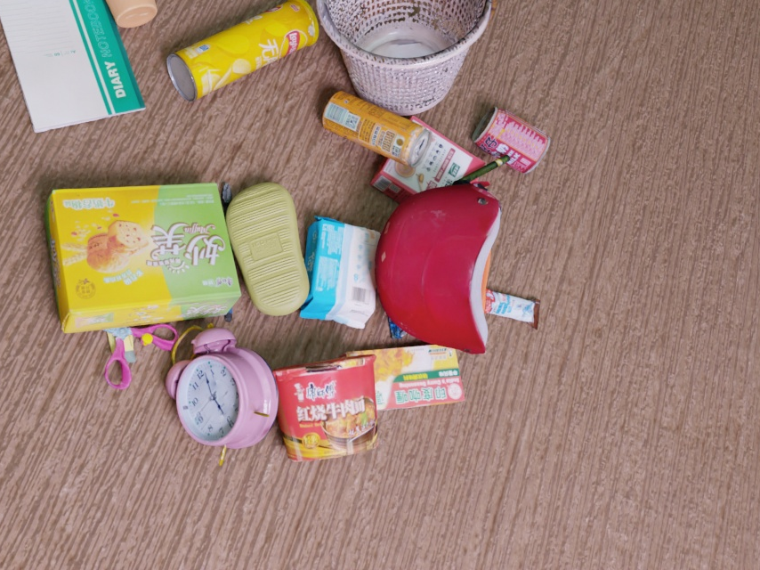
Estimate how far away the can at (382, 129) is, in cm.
111.8
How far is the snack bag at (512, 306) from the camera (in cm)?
113.5
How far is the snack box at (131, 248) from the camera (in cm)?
98.1
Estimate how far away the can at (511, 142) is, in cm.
120.2
